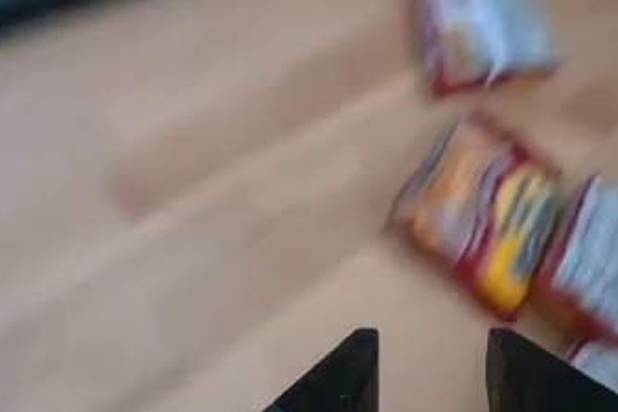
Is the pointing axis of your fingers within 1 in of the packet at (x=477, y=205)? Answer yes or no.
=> no
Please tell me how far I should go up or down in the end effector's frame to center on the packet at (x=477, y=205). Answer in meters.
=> It's 0.055 m down in the gripper's frame.
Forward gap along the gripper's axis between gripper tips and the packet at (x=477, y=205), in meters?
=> Still 0.291 m.
